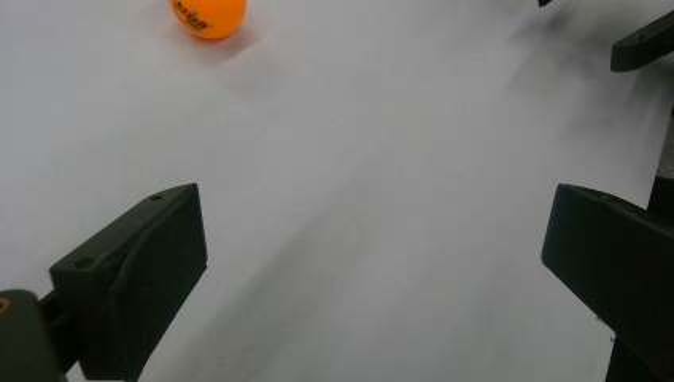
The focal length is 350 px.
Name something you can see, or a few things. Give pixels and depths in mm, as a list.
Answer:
- ball [207,18]: 177 mm

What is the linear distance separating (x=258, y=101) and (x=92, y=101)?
8.0cm

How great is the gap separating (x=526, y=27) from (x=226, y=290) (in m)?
0.287

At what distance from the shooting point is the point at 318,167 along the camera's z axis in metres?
0.177

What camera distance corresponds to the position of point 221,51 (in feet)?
0.649

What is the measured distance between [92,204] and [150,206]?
0.306ft

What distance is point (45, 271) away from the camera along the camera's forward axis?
0.133 m

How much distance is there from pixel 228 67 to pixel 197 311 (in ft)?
0.428

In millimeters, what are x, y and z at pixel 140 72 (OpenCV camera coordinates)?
(-104, -63, 181)

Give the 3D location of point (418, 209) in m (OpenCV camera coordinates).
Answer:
(0.042, 0.009, 0.178)

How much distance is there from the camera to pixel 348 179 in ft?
0.582

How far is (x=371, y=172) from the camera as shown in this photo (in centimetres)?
18.2

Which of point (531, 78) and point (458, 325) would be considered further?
point (531, 78)

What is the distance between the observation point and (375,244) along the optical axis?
16.5 cm

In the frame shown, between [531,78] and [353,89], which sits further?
[531,78]

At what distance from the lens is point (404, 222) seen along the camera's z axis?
0.567ft

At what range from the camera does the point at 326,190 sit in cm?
17.2

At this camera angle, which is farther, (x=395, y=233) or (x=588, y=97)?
(x=588, y=97)
